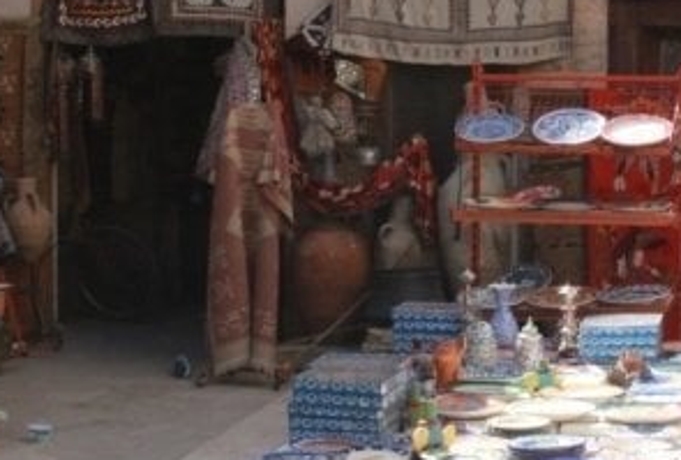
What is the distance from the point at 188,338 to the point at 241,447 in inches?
157

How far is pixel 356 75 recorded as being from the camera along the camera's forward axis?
14178 mm

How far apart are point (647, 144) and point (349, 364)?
146 inches

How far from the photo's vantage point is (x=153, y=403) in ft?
42.9

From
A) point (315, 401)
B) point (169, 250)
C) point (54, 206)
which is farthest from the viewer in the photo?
point (169, 250)

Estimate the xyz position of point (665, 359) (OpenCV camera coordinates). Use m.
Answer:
(1.64, 0.65, 10.53)

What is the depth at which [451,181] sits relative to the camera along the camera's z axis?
1410cm

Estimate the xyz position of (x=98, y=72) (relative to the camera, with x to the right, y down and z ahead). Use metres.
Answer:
(-1.77, -1.15, 15.53)

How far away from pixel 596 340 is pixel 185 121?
8724 millimetres

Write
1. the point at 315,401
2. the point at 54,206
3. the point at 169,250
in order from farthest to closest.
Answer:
the point at 169,250 > the point at 54,206 > the point at 315,401

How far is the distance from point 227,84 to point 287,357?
6.11ft

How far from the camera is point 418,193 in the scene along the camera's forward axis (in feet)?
46.3

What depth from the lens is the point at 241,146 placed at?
13459mm

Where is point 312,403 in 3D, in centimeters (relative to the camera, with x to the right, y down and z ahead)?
(-11, 72, 875)

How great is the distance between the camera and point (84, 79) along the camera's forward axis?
15.6 meters

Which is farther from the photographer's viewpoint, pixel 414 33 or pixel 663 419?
pixel 414 33

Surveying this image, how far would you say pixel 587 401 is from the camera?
31.0 ft

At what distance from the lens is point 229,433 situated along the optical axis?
39.6 feet

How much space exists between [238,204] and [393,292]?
1458mm

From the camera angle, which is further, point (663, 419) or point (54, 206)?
point (54, 206)

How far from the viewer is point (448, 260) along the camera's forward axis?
46.3 feet

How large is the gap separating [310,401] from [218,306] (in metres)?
4.87
